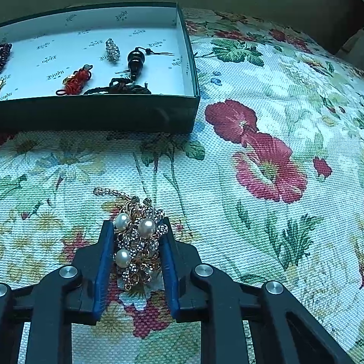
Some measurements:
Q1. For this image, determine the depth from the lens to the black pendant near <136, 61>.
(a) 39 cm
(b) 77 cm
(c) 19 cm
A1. (c) 19 cm

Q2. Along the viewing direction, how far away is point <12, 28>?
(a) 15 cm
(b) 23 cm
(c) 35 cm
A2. (b) 23 cm

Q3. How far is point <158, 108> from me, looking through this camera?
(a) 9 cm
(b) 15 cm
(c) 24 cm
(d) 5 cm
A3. (b) 15 cm

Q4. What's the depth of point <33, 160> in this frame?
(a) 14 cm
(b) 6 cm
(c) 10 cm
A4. (a) 14 cm

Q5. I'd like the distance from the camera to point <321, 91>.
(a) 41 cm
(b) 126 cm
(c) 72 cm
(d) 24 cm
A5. (d) 24 cm

